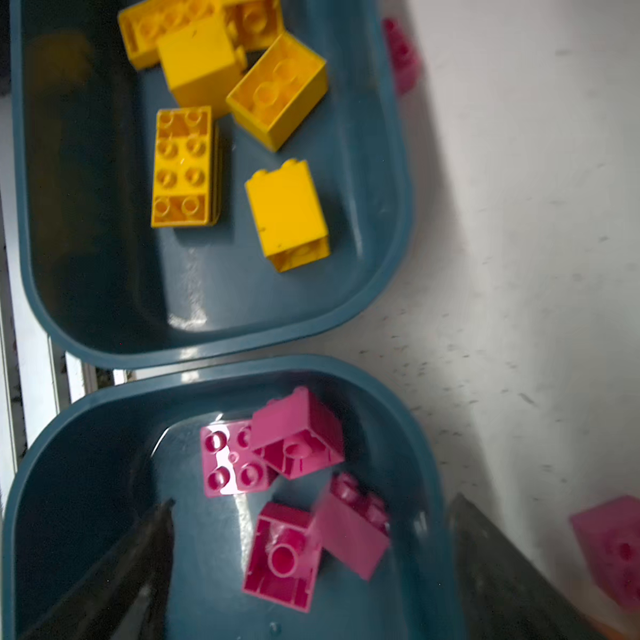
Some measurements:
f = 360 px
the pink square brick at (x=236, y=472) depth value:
17.0 centimeters
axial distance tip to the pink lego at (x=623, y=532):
3.7 centimeters
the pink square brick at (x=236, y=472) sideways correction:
left by 3.5 centimeters
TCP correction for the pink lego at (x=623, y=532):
right by 13.7 centimeters; down by 6.4 centimeters
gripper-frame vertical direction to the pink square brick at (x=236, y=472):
down
